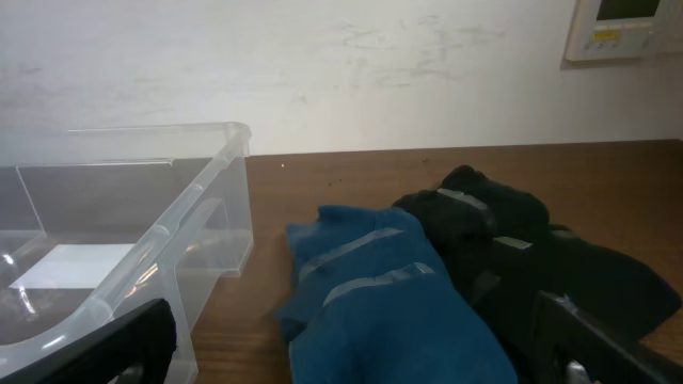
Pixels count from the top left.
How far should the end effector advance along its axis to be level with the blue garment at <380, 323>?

79 mm.

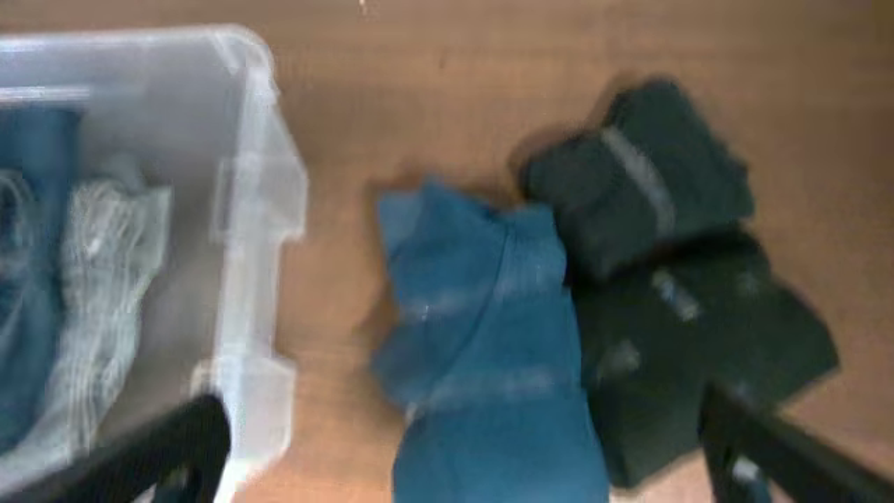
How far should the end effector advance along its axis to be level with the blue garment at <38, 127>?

227 mm.

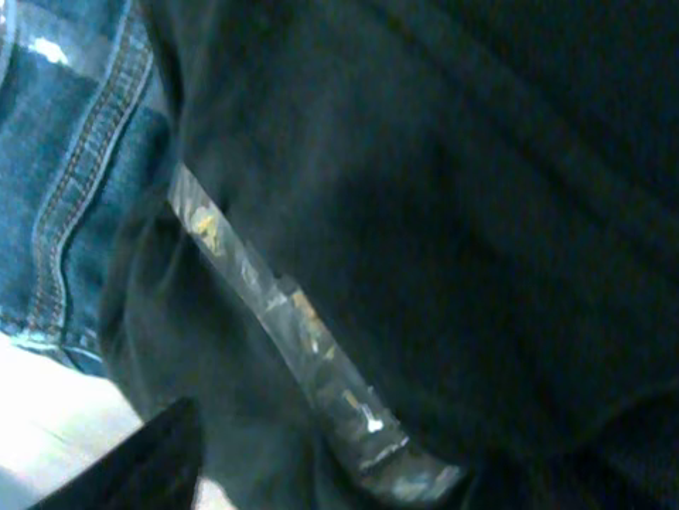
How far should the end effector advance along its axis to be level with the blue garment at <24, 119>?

68 mm.

